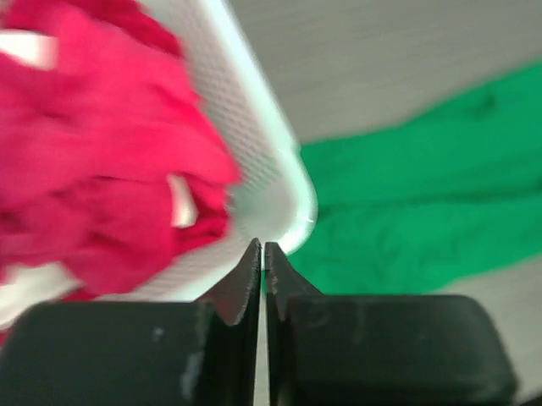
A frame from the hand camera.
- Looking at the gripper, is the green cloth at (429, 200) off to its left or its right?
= right
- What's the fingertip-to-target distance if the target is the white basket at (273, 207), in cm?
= 11.4
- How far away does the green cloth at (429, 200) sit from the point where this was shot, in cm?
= 34.5
